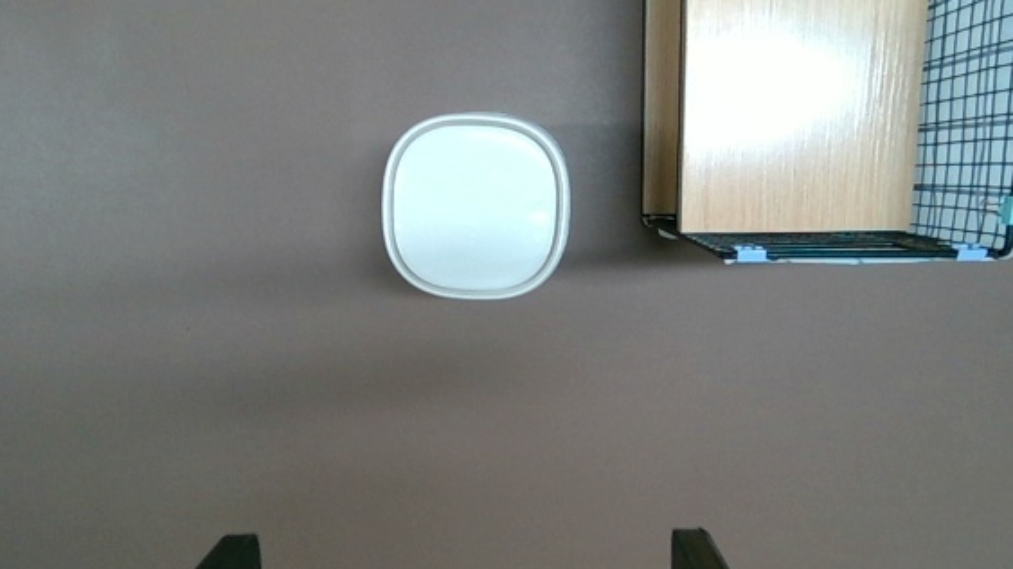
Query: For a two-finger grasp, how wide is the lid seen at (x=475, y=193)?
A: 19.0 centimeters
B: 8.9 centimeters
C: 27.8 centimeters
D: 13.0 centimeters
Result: D: 13.0 centimeters
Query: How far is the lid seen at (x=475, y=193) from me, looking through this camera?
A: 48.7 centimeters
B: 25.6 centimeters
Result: A: 48.7 centimeters
